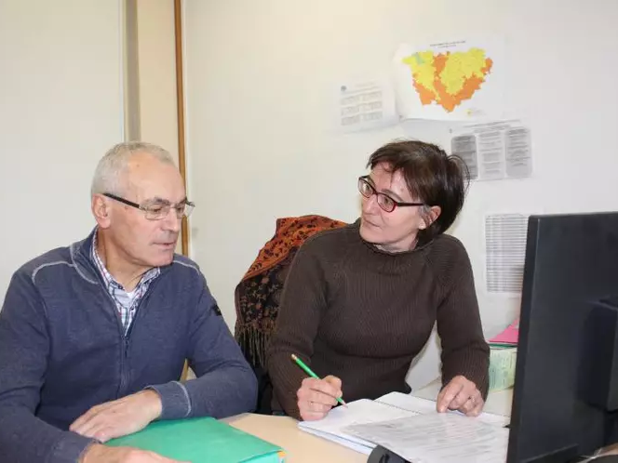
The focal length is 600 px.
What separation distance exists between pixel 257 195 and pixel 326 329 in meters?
1.36

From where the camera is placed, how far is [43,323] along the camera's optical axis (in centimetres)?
129

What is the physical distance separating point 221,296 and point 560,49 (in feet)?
6.38

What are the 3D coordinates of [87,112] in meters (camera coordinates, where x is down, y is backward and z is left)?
(-0.52, -2.61, 0.98)

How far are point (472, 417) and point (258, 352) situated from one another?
0.80m

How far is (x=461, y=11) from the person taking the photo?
223 centimetres

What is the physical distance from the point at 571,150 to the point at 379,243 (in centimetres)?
82

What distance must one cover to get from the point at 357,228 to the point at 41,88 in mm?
1540

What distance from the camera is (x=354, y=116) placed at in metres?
2.54

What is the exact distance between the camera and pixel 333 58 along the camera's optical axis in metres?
2.62

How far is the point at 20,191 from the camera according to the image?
2390mm

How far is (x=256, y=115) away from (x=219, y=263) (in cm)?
79

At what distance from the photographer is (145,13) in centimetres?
298

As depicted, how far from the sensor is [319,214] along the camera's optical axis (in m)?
2.67

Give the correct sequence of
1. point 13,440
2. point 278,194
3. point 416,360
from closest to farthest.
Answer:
1. point 13,440
2. point 416,360
3. point 278,194

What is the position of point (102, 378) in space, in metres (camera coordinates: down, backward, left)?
(0.35, -1.39, 0.48)

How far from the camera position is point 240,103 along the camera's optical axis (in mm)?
2982

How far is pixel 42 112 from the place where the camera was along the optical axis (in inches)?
96.4

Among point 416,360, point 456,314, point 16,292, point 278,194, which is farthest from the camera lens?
point 278,194

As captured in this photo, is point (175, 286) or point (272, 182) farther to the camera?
point (272, 182)

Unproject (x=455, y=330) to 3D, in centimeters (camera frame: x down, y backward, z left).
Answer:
(27, -166, -41)

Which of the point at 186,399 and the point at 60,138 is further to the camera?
the point at 60,138

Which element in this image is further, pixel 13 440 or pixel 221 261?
pixel 221 261
